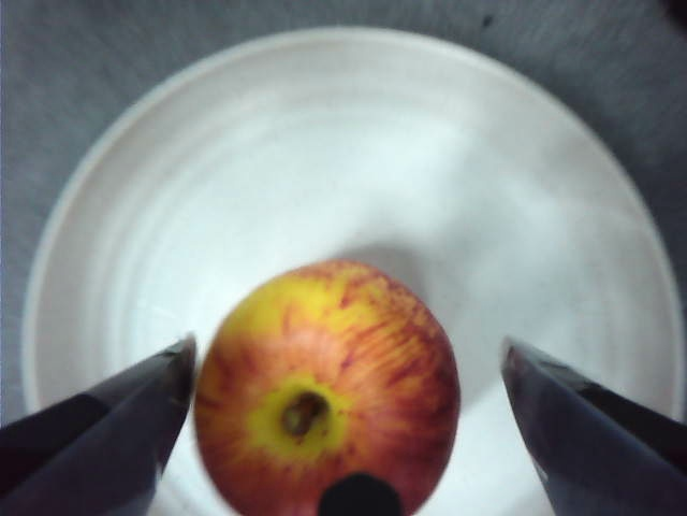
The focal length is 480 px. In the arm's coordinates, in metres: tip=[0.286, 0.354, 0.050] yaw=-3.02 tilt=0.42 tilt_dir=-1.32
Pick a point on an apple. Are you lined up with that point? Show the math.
Apple: at (327, 378)
Going straight down, the gripper lands at: (351, 350)
Gap right in the picture ≈ -0.003 m
Gap up in the picture ≈ -0.003 m
Picture right, in the arm's axes = (cos(yaw), sin(yaw)) = (cos(-3.02), sin(-3.02)) = (-0.993, -0.121)
Picture up, in the arm's axes = (-sin(yaw), cos(yaw)) = (0.121, -0.993)
Move = gap right × picture right + gap up × picture up = -0.003 × (-0.993, -0.121) + (-0.003) × (0.121, -0.993) = (0.003, 0.003) m
Goal = tip + move = (0.286, 0.354) + (0.003, 0.003) = (0.289, 0.357) m
Length of the move = √(0.003² + 0.003²) = 0.004 m
Lined up (within 0.02 m)? 0.004 < 0.02, so yes
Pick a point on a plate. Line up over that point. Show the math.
Plate: at (394, 151)
Going straight down, the gripper lands at: (351, 350)
Gap right in the picture ≈ 0.013 m
Gap up in the picture ≈ 0.065 m
Picture right, in the arm's axes = (cos(yaw), sin(yaw)) = (cos(-3.02), sin(-3.02)) = (-0.993, -0.121)
Picture up, in the arm's axes = (-sin(yaw), cos(yaw)) = (0.121, -0.993)
Move = gap right × picture right + gap up × picture up = 0.013 × (-0.993, -0.121) + 0.065 × (0.121, -0.993) = (-0.005, -0.066) m
Goal = tip + move = (0.286, 0.354) + (-0.005, -0.066) = (0.281, 0.288) m
Length of the move = √((-0.005)² + (-0.066)²) = 0.066 m
Lined up before moving (within 0.02 m)? 0.066 ≥ 0.02, so no
